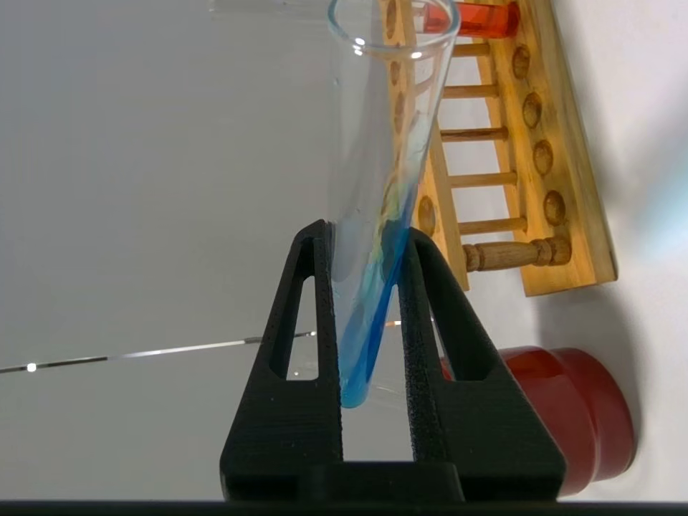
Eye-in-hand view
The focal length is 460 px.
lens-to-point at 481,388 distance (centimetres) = 8.1
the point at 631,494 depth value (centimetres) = 24.6
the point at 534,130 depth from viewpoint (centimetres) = 26.9
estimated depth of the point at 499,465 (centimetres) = 6.8
